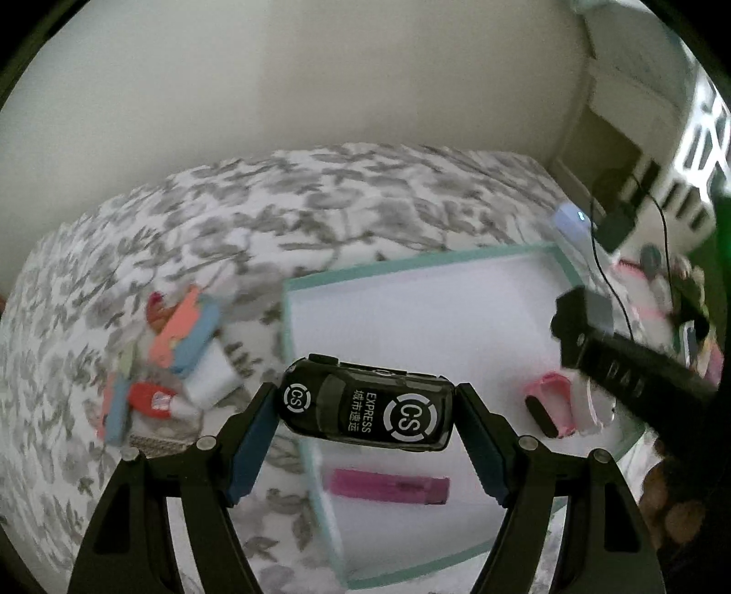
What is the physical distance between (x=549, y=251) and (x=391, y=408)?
28.2 centimetres

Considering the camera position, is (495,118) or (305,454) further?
(495,118)

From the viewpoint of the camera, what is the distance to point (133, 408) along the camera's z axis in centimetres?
18.3

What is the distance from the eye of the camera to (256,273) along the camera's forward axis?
25.0 cm

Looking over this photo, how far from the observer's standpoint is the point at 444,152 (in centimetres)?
39.4

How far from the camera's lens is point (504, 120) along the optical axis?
1.300 ft

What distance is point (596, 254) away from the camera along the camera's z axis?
10.35 inches

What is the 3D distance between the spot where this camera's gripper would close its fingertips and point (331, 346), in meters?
0.095

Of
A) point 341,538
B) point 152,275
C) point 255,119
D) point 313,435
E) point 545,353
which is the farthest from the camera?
point 255,119

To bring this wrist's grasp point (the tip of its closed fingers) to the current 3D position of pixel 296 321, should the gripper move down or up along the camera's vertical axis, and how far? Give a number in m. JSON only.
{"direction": "up", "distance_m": 0.029}

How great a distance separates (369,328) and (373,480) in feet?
0.391

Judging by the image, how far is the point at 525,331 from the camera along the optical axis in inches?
9.12

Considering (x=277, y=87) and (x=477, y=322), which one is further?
(x=277, y=87)

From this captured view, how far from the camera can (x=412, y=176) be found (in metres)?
0.349

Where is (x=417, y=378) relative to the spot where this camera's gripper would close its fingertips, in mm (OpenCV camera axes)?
(19, -12, -31)

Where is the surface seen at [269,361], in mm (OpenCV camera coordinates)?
(-77, 38, 216)

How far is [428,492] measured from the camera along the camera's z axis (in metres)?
0.157

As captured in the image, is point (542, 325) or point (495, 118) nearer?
point (542, 325)

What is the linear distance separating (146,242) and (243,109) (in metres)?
0.266

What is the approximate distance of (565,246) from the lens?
29.9 centimetres

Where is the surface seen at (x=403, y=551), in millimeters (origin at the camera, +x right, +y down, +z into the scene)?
(27, 165, 143)

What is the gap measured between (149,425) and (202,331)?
0.356ft

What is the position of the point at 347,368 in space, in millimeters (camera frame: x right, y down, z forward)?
(-6, 20, 103)

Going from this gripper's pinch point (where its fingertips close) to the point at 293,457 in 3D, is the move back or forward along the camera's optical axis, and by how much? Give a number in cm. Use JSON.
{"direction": "forward", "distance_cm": 4.9}

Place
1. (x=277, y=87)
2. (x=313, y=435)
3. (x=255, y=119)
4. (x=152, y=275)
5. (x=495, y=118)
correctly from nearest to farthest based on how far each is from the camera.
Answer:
(x=313, y=435) < (x=152, y=275) < (x=277, y=87) < (x=255, y=119) < (x=495, y=118)

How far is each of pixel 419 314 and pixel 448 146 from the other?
0.355 metres

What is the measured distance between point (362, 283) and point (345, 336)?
0.049m
